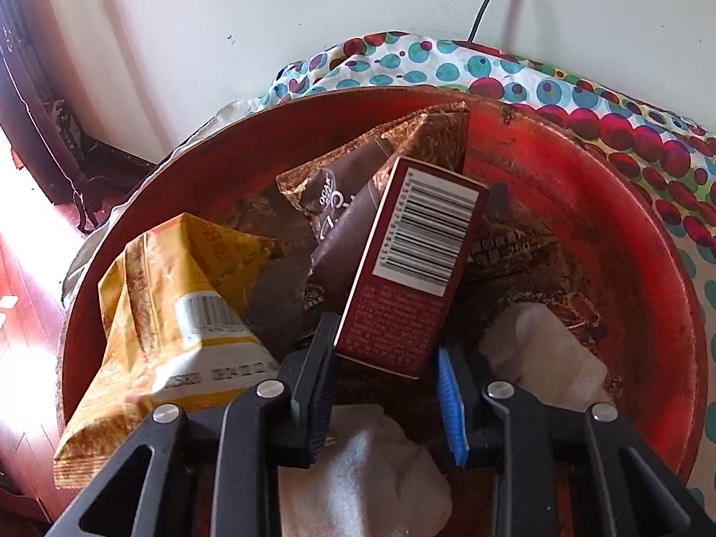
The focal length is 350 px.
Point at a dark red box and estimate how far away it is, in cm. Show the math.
Position in the image: (414, 269)
Opposite edges: (376, 369), (444, 169)
Size in pixels = √((444 − 376)² + (369 − 169)²) = 211 px
Actual size ≈ 6.1 cm
Distance from the camera = focal length × actual size ÷ size in pixels = 350 × 6.1 ÷ 211 = 10.1 cm
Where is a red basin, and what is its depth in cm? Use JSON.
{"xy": [648, 235], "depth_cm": 14.7}
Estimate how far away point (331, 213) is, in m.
0.163
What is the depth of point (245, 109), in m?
0.607
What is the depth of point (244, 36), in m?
0.518
